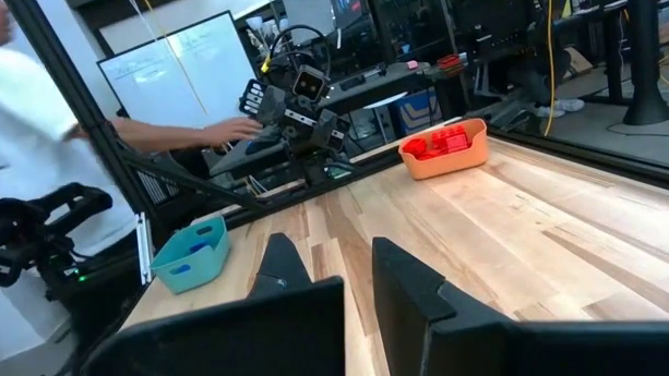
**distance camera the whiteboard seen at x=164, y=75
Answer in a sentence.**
The distance between the lens and the whiteboard seen at x=164, y=75 is 311.7 cm.

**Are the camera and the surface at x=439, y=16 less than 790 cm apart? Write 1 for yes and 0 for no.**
1

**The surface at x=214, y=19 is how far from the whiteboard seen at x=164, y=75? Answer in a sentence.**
Taking depth into account, the whiteboard seen at x=164, y=75 and the surface at x=214, y=19 are 66.2 cm apart.

